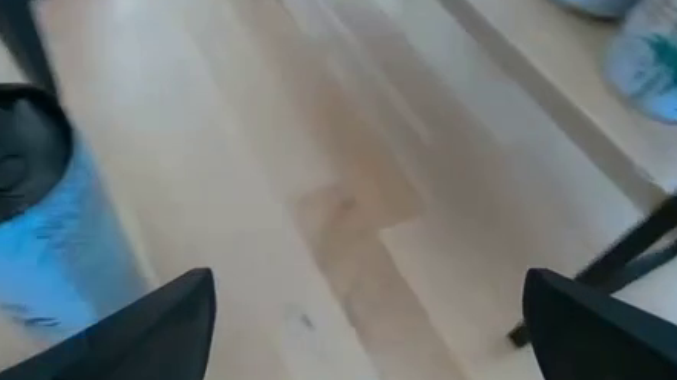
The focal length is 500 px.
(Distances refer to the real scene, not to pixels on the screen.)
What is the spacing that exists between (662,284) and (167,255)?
13.24 inches

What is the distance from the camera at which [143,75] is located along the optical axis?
1.312 ft

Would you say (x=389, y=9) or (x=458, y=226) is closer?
(x=458, y=226)

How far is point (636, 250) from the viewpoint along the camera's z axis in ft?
0.698

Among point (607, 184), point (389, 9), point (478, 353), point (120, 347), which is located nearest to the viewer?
point (120, 347)

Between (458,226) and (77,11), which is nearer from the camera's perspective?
(458,226)

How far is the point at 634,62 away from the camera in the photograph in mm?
214

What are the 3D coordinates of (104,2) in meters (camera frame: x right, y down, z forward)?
(-0.211, -0.169, 0.452)

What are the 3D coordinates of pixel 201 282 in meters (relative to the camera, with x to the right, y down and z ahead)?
(-0.026, 0.018, 0.093)

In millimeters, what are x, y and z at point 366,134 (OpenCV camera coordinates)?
(22, -44, 395)

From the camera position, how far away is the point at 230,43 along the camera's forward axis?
44.0 centimetres

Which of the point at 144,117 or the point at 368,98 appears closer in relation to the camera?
the point at 144,117

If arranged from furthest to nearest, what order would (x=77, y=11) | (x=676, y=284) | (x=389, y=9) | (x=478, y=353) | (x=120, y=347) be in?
1. (x=389, y=9)
2. (x=77, y=11)
3. (x=676, y=284)
4. (x=478, y=353)
5. (x=120, y=347)

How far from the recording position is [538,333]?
0.109 metres

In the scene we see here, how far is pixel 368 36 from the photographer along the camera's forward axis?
1.564 feet

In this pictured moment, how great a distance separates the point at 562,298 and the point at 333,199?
0.258m

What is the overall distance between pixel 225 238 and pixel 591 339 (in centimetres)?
25.9

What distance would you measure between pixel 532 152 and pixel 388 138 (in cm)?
12.0

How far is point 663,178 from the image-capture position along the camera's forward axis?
19.5cm

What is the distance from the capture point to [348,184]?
0.361 metres

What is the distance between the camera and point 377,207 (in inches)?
13.84

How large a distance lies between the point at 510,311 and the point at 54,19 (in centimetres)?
43.5

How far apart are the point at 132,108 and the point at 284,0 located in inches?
7.79
